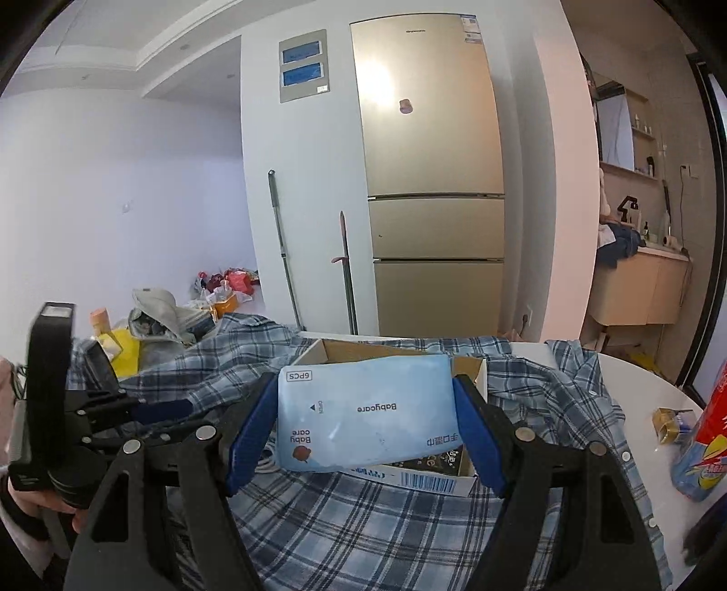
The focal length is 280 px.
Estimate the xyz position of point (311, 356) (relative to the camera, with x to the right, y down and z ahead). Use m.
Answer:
(-0.073, 0.077, 0.397)

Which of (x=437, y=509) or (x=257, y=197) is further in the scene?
(x=257, y=197)

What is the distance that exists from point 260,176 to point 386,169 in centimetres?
104.4

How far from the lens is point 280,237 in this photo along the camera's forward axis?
173.4 cm

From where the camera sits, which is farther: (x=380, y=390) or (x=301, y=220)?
(x=301, y=220)

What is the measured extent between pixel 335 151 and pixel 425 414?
1.644 m

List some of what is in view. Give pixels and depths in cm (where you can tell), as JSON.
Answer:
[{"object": "pale blue wipes pack", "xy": [368, 418], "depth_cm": 10.1}, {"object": "red snack bag", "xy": [709, 428]}]

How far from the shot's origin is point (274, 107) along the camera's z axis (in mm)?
1393

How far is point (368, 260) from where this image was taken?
1.666 meters

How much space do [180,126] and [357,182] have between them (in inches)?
96.50

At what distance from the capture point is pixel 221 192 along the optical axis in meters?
2.948

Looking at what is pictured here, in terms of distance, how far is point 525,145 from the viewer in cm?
111.4

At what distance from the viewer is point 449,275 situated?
105.7 centimetres

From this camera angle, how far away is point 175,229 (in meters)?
2.421

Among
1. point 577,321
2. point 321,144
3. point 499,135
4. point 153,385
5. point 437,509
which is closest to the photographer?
point 437,509

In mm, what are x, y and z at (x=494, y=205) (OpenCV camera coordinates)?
(491, -364, 916)

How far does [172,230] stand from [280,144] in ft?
5.739

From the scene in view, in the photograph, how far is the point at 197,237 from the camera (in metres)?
2.726
